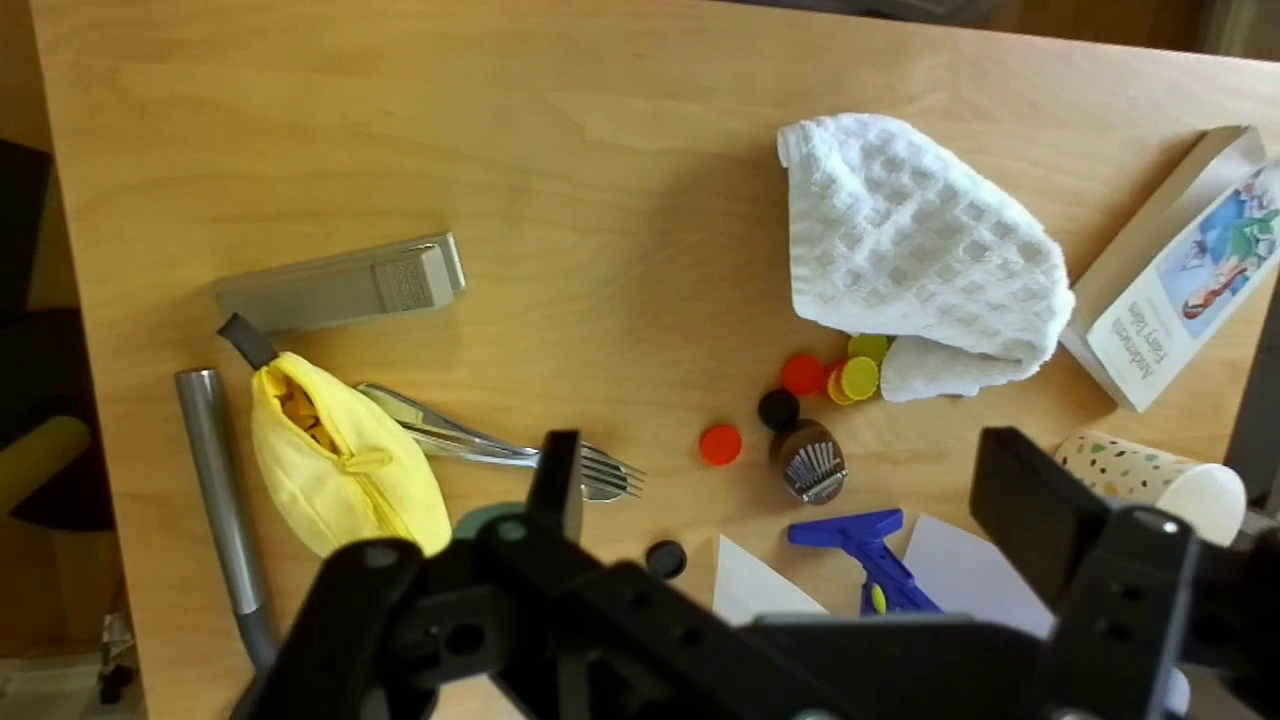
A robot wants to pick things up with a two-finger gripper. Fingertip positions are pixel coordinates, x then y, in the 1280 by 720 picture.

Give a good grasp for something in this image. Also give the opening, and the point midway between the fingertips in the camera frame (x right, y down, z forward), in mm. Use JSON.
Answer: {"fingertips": [[770, 486], [844, 435]], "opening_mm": 71, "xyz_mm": [129, 76, 581]}

